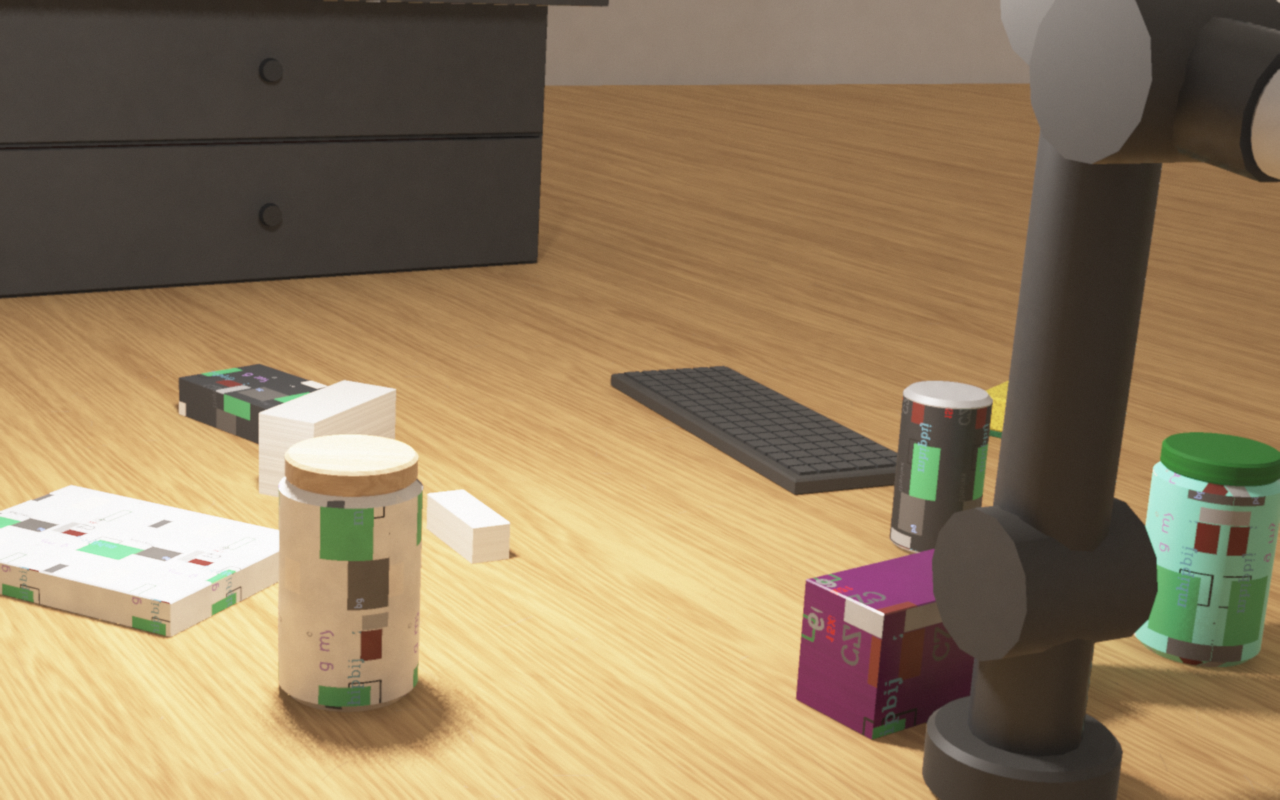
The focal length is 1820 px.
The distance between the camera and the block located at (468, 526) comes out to 1288 millimetres.
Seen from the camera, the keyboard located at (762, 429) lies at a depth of 1610 millimetres.
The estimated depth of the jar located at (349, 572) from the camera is 1016 millimetres.
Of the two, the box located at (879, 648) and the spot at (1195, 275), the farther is the spot at (1195, 275).
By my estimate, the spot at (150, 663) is 1094 millimetres from the camera.
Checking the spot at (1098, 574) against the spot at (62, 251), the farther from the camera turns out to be the spot at (62, 251).
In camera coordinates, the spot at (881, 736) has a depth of 1049 millimetres.
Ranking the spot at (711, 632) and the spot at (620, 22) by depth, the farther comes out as the spot at (620, 22).
